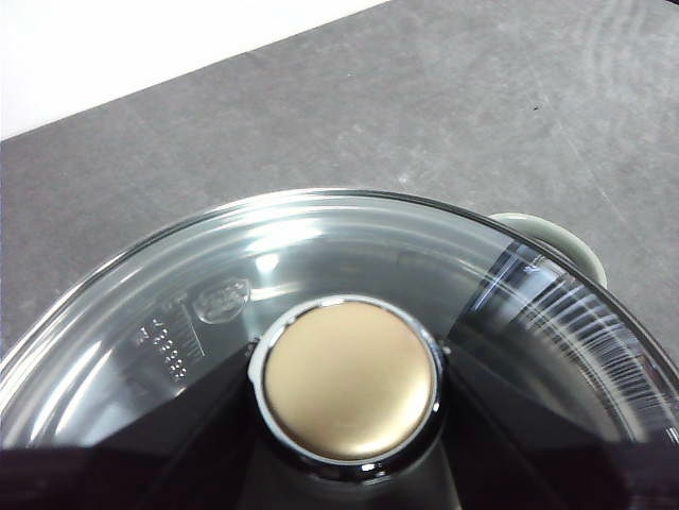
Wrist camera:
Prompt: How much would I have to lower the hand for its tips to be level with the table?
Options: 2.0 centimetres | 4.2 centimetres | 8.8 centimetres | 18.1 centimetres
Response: 18.1 centimetres

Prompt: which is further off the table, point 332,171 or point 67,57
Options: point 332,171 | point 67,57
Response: point 67,57

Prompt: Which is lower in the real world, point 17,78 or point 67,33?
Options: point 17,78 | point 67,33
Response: point 17,78

